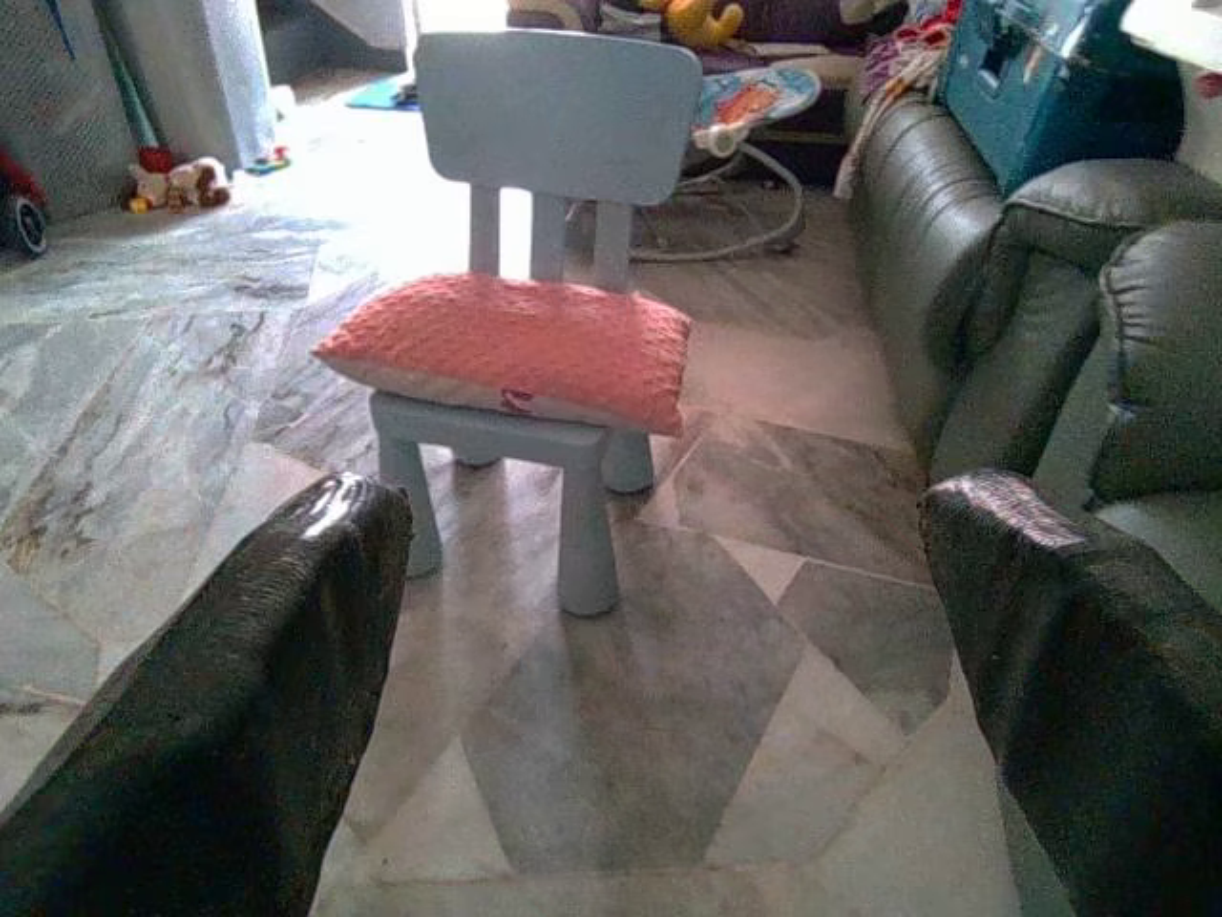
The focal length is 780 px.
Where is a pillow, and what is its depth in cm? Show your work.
Location: (562, 352)
Endpoints: (344, 321), (681, 367)
Apparent size = √((681 − 344)² + (367 − 321)²) = 340 px
Actual size ≈ 40.2 cm
Depth = focal length × actual size / apparent size = 780 × 40.2 / 340 = 92.2 cm
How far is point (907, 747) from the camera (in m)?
0.911
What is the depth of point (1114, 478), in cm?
63.4
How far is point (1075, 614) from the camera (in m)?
0.072
